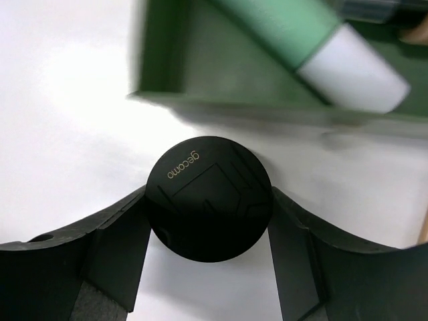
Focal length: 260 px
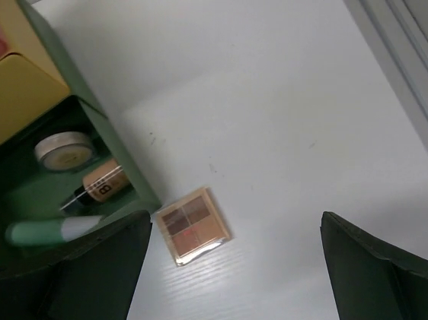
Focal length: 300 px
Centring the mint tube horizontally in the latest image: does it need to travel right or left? right
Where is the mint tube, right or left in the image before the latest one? right
